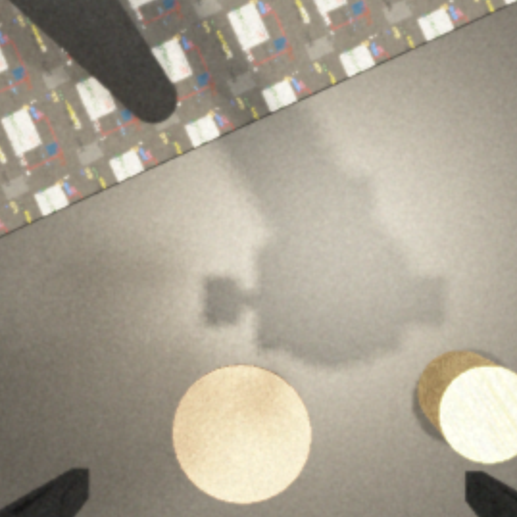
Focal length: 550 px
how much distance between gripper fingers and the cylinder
It measures 231 millimeters.
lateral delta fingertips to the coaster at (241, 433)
23 millimeters left, more or less.
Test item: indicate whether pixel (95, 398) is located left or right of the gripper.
Easy: left.
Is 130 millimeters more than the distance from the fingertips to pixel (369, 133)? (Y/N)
N
